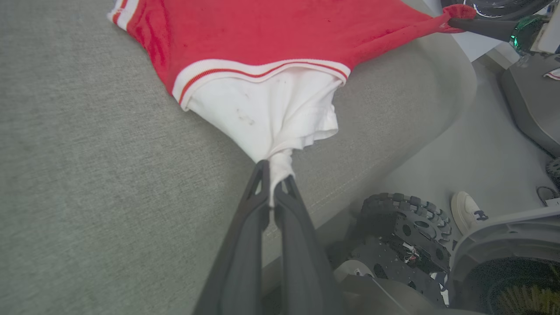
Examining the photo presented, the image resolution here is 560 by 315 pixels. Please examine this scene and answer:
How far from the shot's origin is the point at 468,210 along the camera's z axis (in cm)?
74.9

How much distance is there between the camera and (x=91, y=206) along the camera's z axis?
0.132 metres

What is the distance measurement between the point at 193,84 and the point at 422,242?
559 mm

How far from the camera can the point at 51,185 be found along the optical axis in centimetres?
12.6

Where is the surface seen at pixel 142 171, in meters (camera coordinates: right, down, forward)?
(-0.096, 0.015, 0.148)

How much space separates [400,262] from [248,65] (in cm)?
51.1

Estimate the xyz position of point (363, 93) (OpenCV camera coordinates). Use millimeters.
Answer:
(102, -68, 261)

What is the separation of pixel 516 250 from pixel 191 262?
0.942ft

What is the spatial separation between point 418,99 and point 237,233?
1.110 ft

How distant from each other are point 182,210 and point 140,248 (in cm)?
3.5

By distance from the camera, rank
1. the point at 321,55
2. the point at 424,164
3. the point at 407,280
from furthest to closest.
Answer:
the point at 424,164, the point at 407,280, the point at 321,55

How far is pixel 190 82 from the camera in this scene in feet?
0.531

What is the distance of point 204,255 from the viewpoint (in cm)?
15.9

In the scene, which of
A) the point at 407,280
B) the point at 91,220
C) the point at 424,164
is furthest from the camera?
the point at 424,164

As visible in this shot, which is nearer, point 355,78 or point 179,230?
point 179,230

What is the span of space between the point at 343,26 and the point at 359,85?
81 mm

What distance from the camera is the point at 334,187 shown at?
231mm

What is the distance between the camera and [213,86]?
164mm

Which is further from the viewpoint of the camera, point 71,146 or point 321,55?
point 321,55

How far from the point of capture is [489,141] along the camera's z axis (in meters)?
1.056

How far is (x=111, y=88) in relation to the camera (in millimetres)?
153

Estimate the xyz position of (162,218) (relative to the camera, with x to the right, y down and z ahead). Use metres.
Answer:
(-0.082, 0.048, 0.149)
